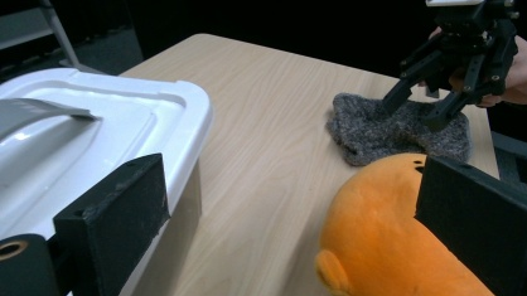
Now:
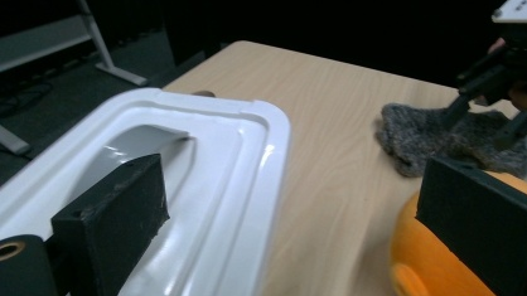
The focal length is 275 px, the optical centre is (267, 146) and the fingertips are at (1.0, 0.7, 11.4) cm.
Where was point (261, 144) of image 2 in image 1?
[174, 124]
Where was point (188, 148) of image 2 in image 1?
[93, 128]
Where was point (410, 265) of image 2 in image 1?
[333, 250]
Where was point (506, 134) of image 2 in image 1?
[436, 114]
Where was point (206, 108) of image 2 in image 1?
[123, 89]
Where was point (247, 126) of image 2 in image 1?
[166, 107]
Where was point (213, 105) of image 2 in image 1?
[133, 85]
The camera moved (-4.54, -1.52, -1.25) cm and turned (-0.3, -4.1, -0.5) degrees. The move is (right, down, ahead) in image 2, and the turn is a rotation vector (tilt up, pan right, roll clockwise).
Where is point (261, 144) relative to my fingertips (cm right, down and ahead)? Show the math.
Match in image 1: (174, 124)
Lens distortion: small
With the camera's turn undone = (174, 124) rotated by (0.3, 4.1, 0.5) degrees = (196, 122)
Parallax in x = 196 - 261 = -65 px
Pixels from centre = 196 - 267 = -71 px
Depth = (focal length * move right - pixels from centre * move ahead) / parallax = (275 * (-4.54) - (-71) * (-1.25)) / (-65) = (-1248.5 - 88.75) / (-65) = -1337.25 / (-65) = 20.6 cm
Right of the camera = (x - centre x) * depth / focal length = (261 - 267) * 20.6 / 275 = -0.4 cm
Down from the camera = (y - centre y) * depth / focal length = (144 - 146) * 20.6 / 275 = -0.1 cm
Offset = (right, down, depth) - fingertips = (-0.4, -0.1, 20.6) - (1.0, 0.7, 11.4) = (-1.4, -0.8, 9.2) cm
Between the fingers? no
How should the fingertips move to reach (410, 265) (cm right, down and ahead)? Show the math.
Match in image 1: (333, 250)
Lens distortion: small
With the camera's turn undone = (333, 250) rotated by (0.3, 4.1, 0.5) degrees = (353, 251)
Parallax in x = 353 - 410 = -57 px
Pixels from centre = 353 - 267 = 86 px
Depth = (focal length * move right - pixels from centre * move ahead) / parallax = (275 * (-4.54) - 86 * (-1.25)) / (-57) = (-1248.5 - (-107.5)) / (-57) = -1141 / (-57) = 20.0 cm
Right of the camera ~ 10.5 cm
Down from the camera ~ 8.8 cm
Offset = (right, down, depth) - fingertips = (10.5, 8.8, 20.0) - (1.0, 0.7, 11.4) = (9.5, 8.1, 8.6) cm
Between the fingers? no
